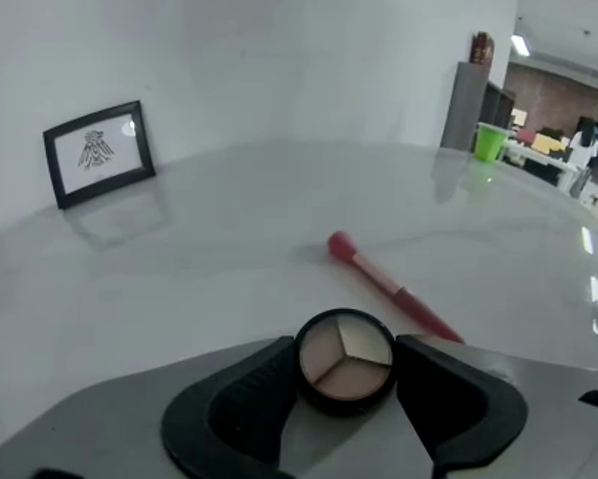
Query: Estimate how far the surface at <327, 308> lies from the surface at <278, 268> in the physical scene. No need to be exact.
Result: Looks like 5 centimetres.
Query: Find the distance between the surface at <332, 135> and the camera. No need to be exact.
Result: It's roughly 50 centimetres from the lens.
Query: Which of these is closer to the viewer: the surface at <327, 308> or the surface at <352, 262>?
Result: The nearer one is the surface at <327, 308>.
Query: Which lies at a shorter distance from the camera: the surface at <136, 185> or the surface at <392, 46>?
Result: The surface at <136, 185>.
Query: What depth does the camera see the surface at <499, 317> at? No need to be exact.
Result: About 11 centimetres from the camera.
